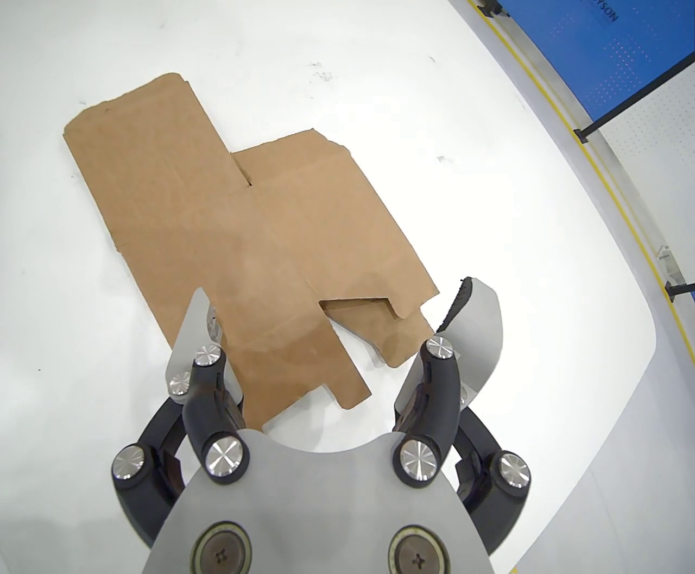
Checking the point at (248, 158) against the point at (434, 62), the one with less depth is the point at (248, 158).
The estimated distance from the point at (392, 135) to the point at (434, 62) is 16.9 cm.
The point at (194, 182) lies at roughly 15.2 cm from the camera.
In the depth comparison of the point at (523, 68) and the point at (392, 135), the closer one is the point at (392, 135).
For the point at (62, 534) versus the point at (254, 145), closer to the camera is the point at (62, 534).
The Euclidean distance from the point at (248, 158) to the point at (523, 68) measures 300.7 cm.
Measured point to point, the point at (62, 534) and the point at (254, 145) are 23.1 cm apart.
